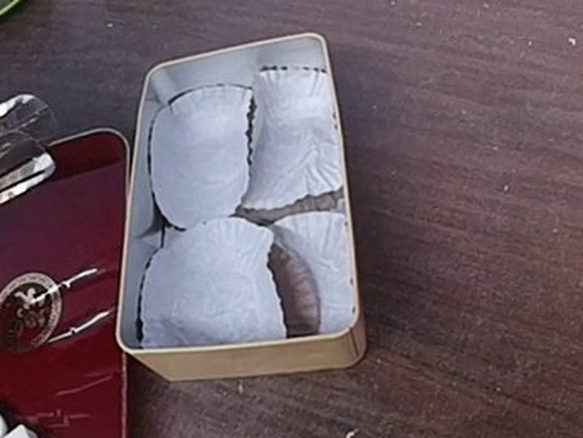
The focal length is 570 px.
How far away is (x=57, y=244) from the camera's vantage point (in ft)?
1.155

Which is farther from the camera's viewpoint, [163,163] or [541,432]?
[163,163]

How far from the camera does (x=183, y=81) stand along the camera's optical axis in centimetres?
36.0

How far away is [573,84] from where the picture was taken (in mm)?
337

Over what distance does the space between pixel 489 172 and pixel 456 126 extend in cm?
3.8

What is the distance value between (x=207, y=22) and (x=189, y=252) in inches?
8.38

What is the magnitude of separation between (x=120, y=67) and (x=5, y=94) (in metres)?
0.116

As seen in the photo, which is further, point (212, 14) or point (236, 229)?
point (212, 14)

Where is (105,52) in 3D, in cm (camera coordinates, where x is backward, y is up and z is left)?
(-44.7, 14.0, 15.4)

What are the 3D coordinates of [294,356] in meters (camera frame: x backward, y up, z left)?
(-0.259, -0.063, -0.002)

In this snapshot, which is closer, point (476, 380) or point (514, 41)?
point (476, 380)

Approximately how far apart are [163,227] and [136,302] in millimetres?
57

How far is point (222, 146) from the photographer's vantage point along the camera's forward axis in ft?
1.153

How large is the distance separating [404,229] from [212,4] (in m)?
0.261

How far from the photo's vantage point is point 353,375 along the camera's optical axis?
277 mm

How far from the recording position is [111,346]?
0.306 m

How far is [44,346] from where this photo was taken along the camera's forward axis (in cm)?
31.5

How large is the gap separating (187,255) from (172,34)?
0.212 metres

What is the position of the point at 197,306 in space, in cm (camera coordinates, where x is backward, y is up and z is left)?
(-30.4, -4.7, 5.1)

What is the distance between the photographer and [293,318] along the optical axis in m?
0.294

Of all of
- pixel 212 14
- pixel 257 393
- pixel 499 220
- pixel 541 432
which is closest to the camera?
pixel 541 432

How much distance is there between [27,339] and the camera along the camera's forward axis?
31.9cm

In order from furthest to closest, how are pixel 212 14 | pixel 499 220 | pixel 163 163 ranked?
1. pixel 212 14
2. pixel 163 163
3. pixel 499 220
